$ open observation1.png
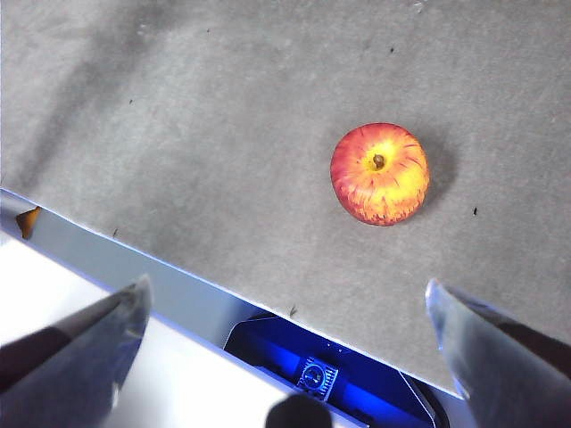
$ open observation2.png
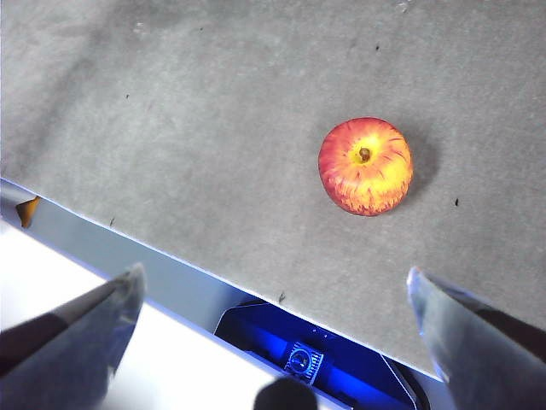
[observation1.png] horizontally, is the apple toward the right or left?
right
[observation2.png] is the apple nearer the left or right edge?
right
